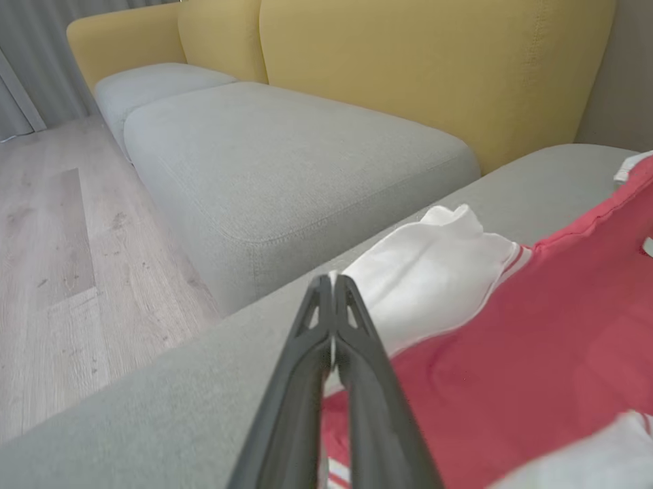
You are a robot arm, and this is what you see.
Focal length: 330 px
Give me the range from the camera to the garment at pixel <575, 339>. Measure in inches. Reply in plain English.
Maybe 9.5 in.
What's nearer the camera in this picture, the point at <442, 382> or the point at <417, 31>? Reply in plain English.
The point at <442, 382> is closer to the camera.
Less than 2.8 in between the lens and the point at <406, 325>?
no
